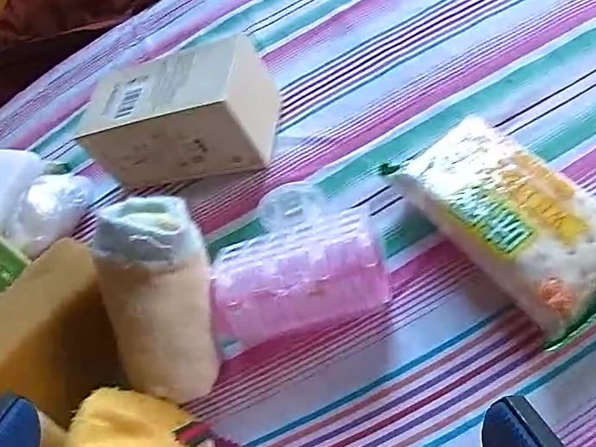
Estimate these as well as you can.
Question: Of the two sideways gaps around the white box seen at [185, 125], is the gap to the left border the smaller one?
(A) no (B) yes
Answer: B

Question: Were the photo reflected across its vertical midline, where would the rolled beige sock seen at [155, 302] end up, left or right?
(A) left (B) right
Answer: B

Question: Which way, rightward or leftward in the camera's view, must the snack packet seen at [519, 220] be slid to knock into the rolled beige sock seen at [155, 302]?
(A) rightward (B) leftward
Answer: B

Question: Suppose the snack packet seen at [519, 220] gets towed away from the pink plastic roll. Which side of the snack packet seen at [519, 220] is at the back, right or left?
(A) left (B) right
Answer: A

